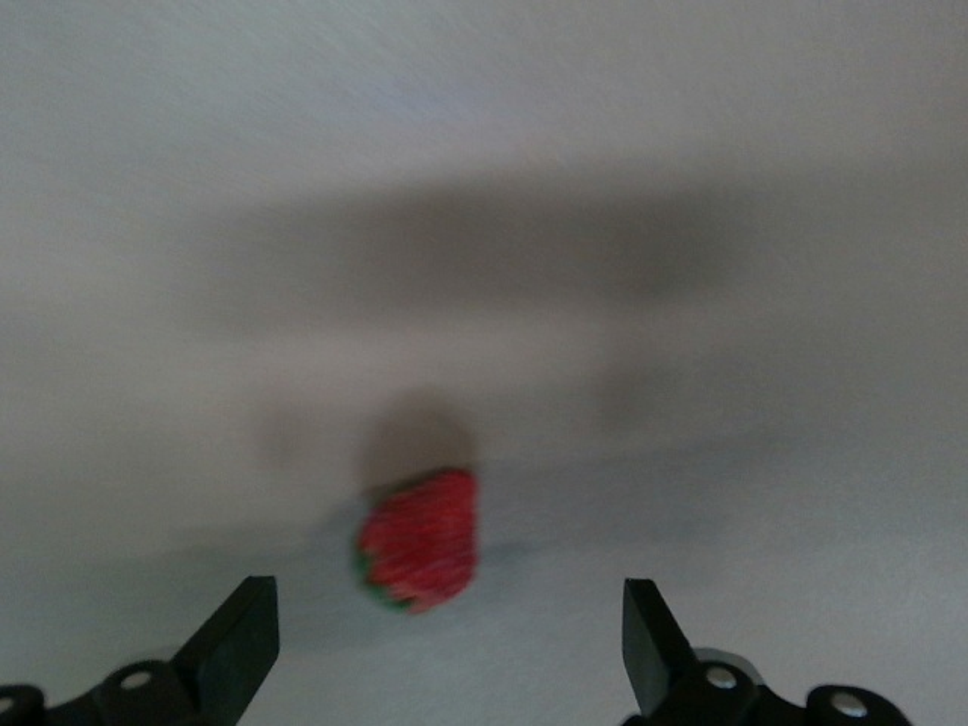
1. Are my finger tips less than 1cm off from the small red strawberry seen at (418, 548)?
no
